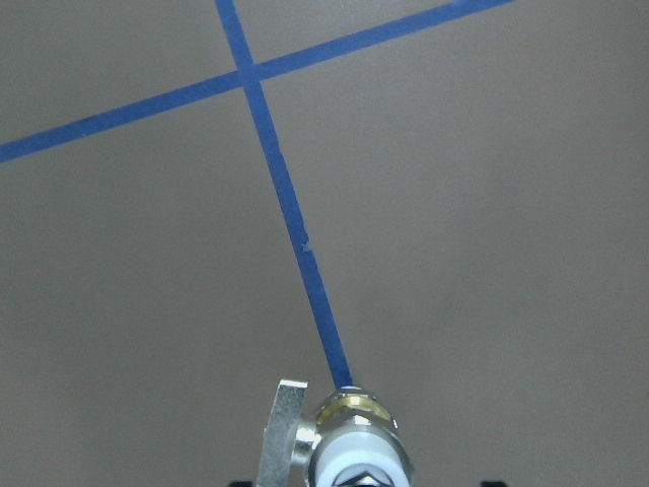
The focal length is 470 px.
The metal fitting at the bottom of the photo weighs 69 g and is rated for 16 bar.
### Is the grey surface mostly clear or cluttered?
Mostly clear

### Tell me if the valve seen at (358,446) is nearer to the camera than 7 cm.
No.

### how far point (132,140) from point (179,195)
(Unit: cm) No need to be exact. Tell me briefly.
As the crow flies, point (132,140) to point (179,195) is 4 cm.

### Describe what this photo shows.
A plain grey surface is marked with two blue lines that cross near the top left. At the bottom edge is a shiny metal fitting that looks like a valve, with a flat lever on its left side and a pale round end. Small dark shapes are just visible at the bottom edge on either side of it.

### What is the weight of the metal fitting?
69 g

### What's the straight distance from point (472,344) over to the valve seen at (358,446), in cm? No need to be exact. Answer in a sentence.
The Euclidean distance from point (472,344) to the valve seen at (358,446) measures 11 cm.

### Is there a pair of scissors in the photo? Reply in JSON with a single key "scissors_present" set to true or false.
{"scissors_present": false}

